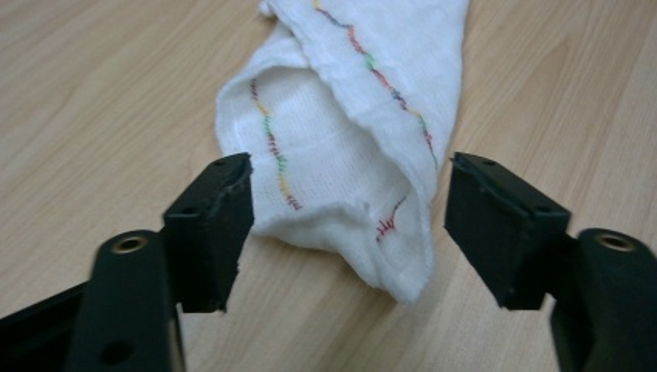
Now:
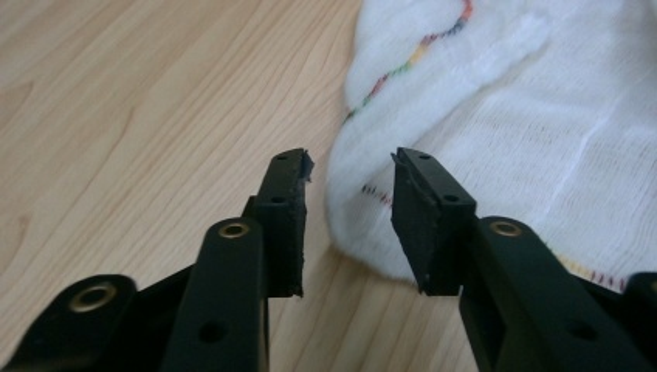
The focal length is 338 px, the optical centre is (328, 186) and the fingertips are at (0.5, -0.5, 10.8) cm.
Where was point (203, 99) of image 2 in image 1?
[132, 81]
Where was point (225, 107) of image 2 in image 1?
[149, 87]
